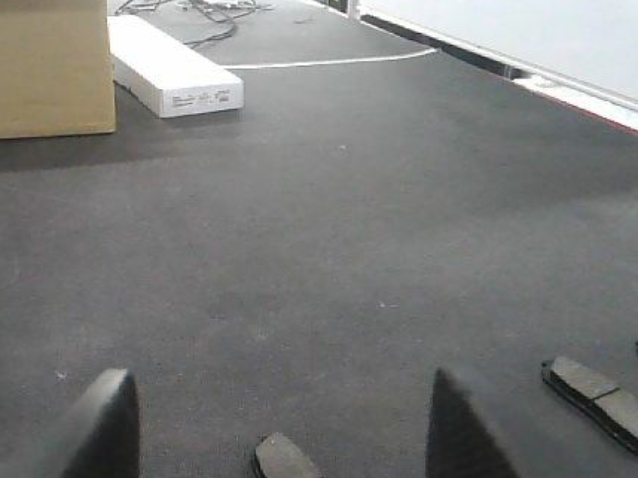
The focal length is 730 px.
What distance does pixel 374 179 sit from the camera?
0.929 meters

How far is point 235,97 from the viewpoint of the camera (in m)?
1.155

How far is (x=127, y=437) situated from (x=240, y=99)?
1.086 m

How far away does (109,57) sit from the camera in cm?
97.8

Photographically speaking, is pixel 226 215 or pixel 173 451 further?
pixel 226 215

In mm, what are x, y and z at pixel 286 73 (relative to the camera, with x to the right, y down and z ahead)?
(-63, -316, 1400)

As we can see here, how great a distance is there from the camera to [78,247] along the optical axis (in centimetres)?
72.2

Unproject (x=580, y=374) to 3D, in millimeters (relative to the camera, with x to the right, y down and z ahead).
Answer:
(196, 102, 566)

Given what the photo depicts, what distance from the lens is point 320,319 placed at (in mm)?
629

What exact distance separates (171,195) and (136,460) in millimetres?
744

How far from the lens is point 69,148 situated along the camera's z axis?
971 millimetres

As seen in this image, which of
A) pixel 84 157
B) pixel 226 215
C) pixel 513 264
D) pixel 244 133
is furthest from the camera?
pixel 244 133

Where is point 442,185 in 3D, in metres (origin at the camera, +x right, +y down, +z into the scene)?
(0.153, -0.067, 0.920)

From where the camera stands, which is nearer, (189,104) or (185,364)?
(185,364)

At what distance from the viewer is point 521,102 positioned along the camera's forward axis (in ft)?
4.220

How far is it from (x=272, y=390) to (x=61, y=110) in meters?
0.618

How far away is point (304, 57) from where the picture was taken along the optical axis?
153.5 cm

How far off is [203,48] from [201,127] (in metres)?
0.547

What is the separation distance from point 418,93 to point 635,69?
346 mm

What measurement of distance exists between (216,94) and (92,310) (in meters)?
0.590

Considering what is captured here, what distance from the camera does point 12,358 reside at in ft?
1.825

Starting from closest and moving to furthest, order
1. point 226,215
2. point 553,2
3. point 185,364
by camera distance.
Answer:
1. point 185,364
2. point 226,215
3. point 553,2

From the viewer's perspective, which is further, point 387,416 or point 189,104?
point 189,104
